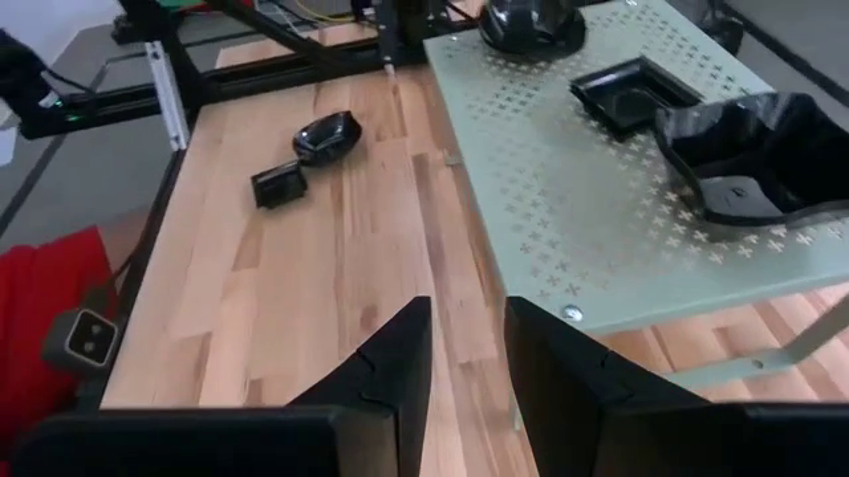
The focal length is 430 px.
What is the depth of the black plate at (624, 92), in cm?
30.0
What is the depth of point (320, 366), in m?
0.380
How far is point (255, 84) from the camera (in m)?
0.685
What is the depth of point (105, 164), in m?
2.138
